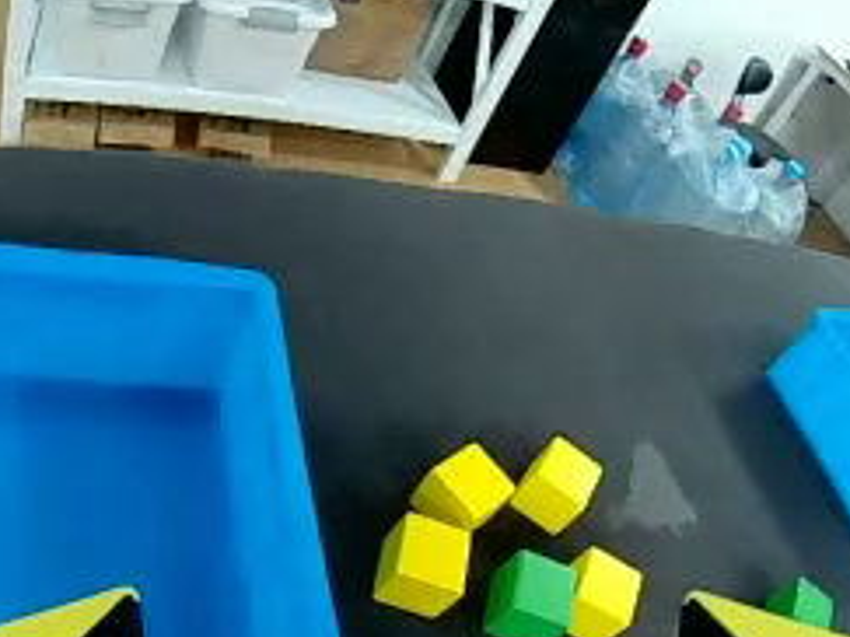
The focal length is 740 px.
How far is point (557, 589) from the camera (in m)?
0.301
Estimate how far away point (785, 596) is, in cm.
36.6
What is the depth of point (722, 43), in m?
2.258
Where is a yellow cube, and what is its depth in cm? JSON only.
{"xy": [425, 554], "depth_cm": 29.0}
